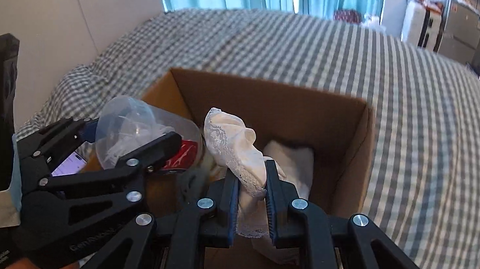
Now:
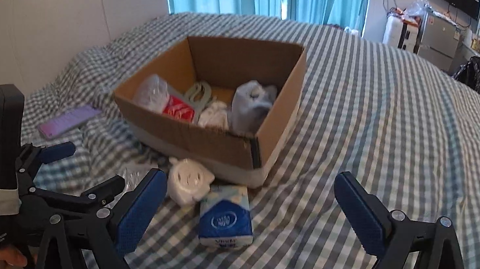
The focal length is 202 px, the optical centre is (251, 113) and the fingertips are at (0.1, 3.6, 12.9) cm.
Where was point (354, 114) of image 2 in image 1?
[413, 183]
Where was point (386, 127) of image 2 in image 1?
[446, 202]
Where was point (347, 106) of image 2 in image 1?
[403, 167]
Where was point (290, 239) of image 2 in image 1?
out of view
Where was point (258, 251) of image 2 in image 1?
out of view
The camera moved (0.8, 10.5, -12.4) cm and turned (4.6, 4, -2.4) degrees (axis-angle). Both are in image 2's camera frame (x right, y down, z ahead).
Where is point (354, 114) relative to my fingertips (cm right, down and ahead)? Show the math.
Match in image 1: (413, 183)
Lens distortion: too large to triangulate
Depth ≈ 30.6 cm
Right of the camera ≈ 17.2 cm
Down from the camera ≈ 0.2 cm
Offset = (right, down, depth) − fingertips = (17.2, 0.2, 30.6) − (0.1, 3.6, 12.9) = (17.1, -3.4, 17.7) cm
Would the fingertips close on that exact spot? no
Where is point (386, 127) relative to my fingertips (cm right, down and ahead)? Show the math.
Match in image 1: (446, 202)
Lens distortion: too large to triangulate
Depth ≈ 26.6 cm
Right of the camera ≈ 21.2 cm
Down from the camera ≈ 2.2 cm
Offset = (right, down, depth) − fingertips = (21.2, 2.2, 26.6) − (0.1, 3.6, 12.9) = (21.1, -1.4, 13.7) cm
Would the fingertips close on that exact spot? no
